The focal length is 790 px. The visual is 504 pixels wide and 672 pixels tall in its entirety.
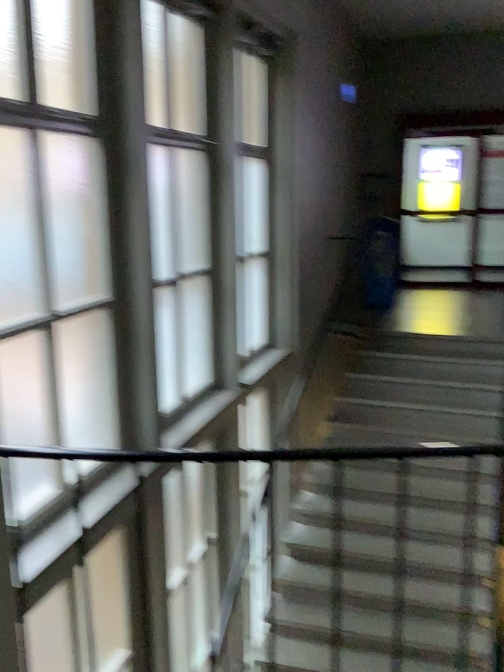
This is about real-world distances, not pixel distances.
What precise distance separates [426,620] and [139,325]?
8.97 feet

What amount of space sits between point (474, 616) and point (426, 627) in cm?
11

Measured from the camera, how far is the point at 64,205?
3920 millimetres

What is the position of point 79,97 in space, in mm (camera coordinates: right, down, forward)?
(-827, -1138, 3830)

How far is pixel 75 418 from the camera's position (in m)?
4.29

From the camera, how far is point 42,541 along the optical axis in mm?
3339

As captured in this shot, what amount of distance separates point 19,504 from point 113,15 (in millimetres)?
2399

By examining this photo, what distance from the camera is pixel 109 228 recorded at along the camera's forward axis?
418cm

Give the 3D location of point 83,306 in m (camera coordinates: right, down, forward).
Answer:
(-0.90, -0.16, 4.20)

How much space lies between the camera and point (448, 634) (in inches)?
70.4

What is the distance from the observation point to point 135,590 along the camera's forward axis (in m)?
4.39

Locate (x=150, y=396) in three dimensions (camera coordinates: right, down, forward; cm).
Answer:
(-56, 33, 431)

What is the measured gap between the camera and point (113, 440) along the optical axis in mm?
4387

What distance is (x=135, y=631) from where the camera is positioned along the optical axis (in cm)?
439

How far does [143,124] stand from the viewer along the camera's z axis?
405 cm
